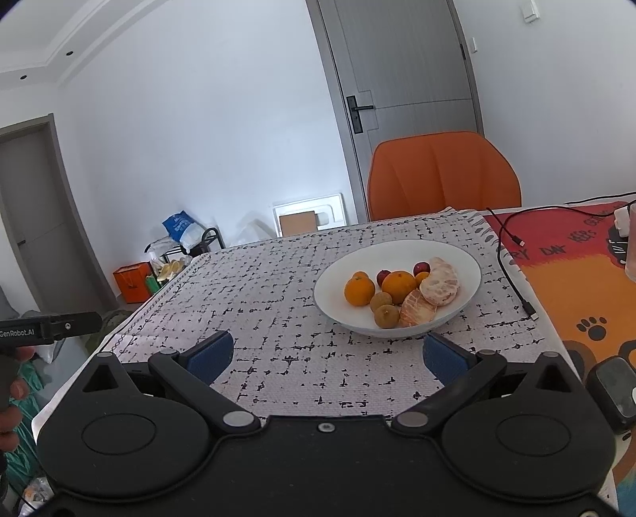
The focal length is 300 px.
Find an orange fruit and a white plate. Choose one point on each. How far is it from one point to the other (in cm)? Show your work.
Orange fruit: at (398, 284), depth ≈ 33.7 cm
White plate: at (396, 255), depth ≈ 42.3 cm
Difference in the image plane ≈ 3.9 cm
Depth difference = 42.3 − 33.7 = 8.6 cm
Distance = √(difference in the image plane² + depth difference²) = √(3.9² + 8.6²) = 9.4 cm
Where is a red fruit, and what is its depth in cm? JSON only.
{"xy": [422, 266], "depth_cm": 37.1}
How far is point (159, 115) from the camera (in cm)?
171.2
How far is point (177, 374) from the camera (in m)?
0.072
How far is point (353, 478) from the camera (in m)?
0.041
